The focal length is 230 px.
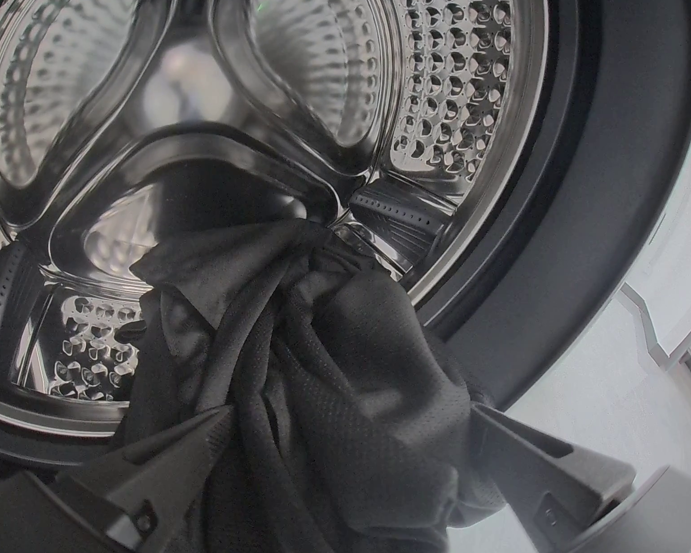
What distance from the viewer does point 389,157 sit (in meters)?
0.305

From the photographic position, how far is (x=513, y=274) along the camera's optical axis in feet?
0.348

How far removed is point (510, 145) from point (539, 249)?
6.1 cm

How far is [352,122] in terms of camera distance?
0.283 metres

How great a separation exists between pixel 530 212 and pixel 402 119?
245mm

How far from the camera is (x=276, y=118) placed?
222 mm

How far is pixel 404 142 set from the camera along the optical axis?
0.922 feet

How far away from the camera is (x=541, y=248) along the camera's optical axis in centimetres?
9.5

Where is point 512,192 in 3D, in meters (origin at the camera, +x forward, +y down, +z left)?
(0.108, -0.046, -0.091)

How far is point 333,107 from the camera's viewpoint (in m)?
0.255

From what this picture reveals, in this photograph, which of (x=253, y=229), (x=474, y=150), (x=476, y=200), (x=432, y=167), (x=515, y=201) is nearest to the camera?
(x=515, y=201)

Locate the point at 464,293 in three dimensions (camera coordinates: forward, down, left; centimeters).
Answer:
(12.2, 0.9, -6.7)

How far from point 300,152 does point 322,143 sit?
33 mm

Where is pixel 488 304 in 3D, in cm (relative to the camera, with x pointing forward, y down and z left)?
(11.3, 1.4, -7.7)

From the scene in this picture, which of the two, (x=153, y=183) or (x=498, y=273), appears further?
(x=153, y=183)

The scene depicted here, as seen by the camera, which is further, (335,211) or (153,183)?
(335,211)

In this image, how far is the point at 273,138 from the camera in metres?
0.234

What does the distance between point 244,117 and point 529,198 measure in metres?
0.253

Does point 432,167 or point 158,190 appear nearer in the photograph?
point 158,190

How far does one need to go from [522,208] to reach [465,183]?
147 mm

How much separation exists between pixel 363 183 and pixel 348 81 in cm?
14.1

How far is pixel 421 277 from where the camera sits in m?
0.142

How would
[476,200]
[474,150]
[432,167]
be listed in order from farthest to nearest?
[432,167], [474,150], [476,200]
